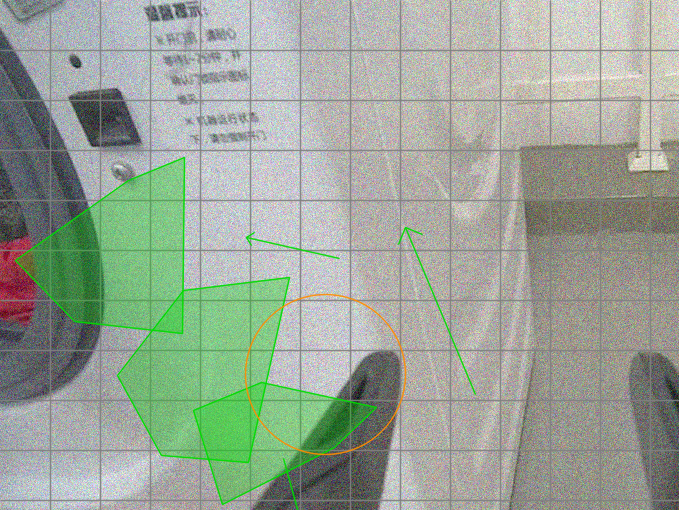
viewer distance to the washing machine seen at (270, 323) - 256 millimeters
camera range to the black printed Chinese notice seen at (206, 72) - 203 millimeters
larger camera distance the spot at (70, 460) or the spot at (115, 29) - The spot at (70, 460)
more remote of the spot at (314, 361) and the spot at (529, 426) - The spot at (529, 426)
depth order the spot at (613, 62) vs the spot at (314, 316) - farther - The spot at (613, 62)
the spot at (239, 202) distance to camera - 226 millimeters
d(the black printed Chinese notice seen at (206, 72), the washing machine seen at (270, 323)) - 102 millimeters
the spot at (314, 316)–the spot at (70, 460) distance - 251 millimeters
